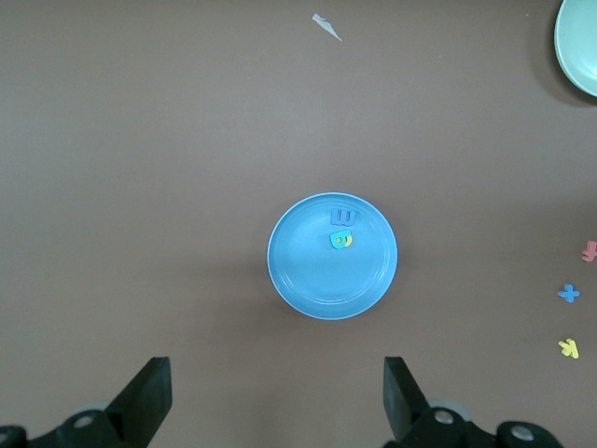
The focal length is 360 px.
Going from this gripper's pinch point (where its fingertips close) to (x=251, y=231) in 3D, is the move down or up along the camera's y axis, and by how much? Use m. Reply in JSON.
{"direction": "up", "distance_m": 0.058}

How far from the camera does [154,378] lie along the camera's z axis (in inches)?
5.25

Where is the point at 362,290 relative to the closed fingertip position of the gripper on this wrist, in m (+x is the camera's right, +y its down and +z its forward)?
(0.107, 0.037, 0.408)

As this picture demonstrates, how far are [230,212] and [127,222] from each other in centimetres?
16.5

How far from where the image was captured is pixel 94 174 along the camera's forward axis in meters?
0.558

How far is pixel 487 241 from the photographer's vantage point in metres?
0.571

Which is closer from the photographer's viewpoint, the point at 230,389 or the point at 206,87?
the point at 206,87

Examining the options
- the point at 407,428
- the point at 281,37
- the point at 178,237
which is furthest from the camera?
the point at 178,237

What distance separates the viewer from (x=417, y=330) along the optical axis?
59.1cm

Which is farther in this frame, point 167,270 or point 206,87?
point 167,270

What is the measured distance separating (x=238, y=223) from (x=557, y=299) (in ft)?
1.741

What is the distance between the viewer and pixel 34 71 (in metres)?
0.538

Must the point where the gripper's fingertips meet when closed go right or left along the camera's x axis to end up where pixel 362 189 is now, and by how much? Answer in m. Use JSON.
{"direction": "right", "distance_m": 0.105}

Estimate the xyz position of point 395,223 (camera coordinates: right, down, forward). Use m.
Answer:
(0.148, -0.007, 0.567)

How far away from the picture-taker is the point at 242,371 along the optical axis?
601 millimetres

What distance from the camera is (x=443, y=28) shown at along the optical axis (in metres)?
0.529

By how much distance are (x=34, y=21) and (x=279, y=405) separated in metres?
0.706

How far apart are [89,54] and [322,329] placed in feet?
1.814

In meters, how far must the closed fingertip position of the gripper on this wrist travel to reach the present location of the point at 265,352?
0.458

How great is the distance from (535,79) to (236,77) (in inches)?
17.69

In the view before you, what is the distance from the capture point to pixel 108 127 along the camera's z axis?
1.798ft

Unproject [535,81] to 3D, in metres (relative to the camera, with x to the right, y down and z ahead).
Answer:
(0.353, -0.220, 0.539)

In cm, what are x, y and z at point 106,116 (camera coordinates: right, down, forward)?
(-29.6, -17.0, 54.6)

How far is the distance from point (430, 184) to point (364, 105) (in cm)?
15.8

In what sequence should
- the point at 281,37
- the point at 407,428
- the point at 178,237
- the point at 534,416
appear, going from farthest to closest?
the point at 534,416
the point at 178,237
the point at 281,37
the point at 407,428

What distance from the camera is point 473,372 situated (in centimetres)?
60.0

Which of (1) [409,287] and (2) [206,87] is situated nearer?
(2) [206,87]
